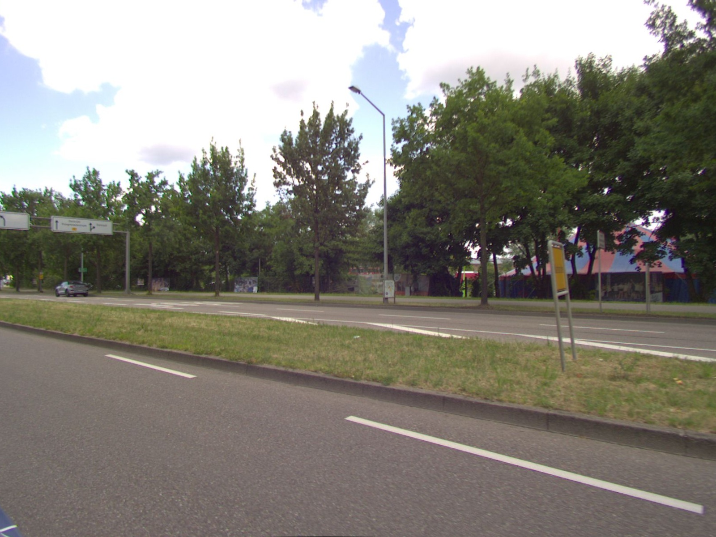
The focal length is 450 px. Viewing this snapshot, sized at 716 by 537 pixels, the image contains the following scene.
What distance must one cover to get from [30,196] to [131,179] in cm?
2898

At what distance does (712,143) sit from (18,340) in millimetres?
20950

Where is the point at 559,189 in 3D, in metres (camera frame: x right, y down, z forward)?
(7.79, -2.98, 18.00)

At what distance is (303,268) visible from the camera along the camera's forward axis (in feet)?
124

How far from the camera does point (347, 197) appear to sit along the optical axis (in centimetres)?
2349

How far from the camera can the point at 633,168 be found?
2352 cm

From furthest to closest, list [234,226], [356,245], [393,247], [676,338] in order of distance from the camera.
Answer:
[356,245] → [393,247] → [234,226] → [676,338]

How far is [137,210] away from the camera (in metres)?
34.3

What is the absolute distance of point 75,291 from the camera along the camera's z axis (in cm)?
3880

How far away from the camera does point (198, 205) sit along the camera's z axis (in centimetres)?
2962

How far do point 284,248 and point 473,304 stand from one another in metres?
23.2

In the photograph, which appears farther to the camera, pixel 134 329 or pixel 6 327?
pixel 6 327

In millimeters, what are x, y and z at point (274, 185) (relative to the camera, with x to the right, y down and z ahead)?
(-4838, -4658, 25459)

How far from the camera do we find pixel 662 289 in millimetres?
26866

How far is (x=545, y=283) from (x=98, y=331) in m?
28.0

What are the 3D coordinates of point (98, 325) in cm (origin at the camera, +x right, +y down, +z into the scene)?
(-605, 128, 1000)

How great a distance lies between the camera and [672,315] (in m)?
14.6

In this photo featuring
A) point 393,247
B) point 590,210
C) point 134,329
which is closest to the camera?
point 134,329

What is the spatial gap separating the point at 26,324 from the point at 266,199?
100 ft

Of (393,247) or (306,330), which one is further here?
(393,247)

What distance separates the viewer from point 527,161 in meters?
17.1

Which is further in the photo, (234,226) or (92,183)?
(92,183)

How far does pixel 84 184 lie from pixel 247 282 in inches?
756
